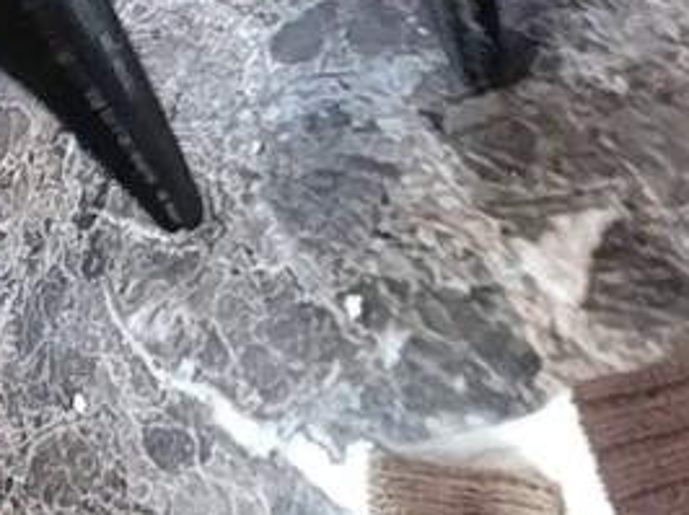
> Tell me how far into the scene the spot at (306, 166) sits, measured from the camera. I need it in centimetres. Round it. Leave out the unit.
16
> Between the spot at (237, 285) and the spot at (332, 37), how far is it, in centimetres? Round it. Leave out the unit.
5
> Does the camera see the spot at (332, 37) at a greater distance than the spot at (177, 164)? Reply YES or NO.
YES
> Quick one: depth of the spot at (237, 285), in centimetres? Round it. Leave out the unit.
16
